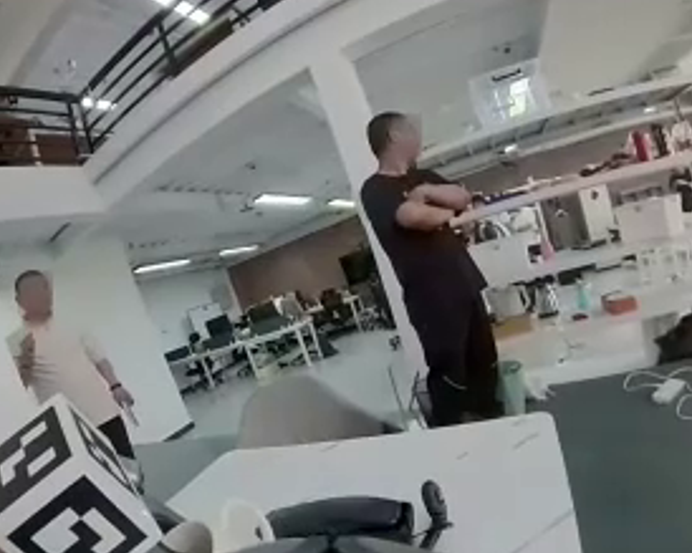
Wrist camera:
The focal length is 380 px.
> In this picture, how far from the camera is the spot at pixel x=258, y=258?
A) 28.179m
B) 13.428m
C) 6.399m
C)
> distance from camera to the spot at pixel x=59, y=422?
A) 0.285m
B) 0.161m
B)
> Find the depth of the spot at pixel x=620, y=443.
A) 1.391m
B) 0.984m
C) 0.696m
A)
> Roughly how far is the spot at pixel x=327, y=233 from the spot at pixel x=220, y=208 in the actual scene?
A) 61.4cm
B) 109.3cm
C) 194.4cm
C)
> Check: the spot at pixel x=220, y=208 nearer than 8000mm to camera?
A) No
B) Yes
B)
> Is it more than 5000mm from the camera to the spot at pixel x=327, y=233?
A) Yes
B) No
A)
